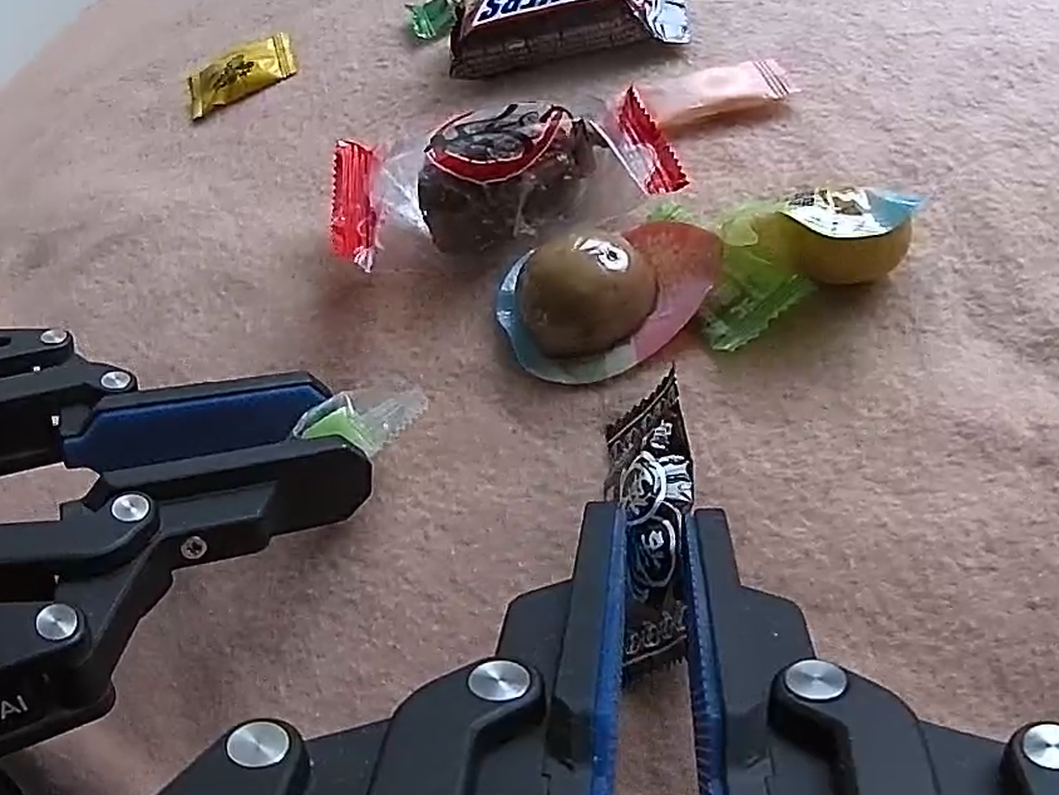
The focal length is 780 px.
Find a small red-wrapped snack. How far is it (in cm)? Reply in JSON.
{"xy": [496, 177], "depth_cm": 16.7}
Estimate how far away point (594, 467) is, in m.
0.148
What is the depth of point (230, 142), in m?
0.244
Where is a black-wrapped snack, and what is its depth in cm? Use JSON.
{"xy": [649, 479], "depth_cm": 13.1}
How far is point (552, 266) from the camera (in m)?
0.159
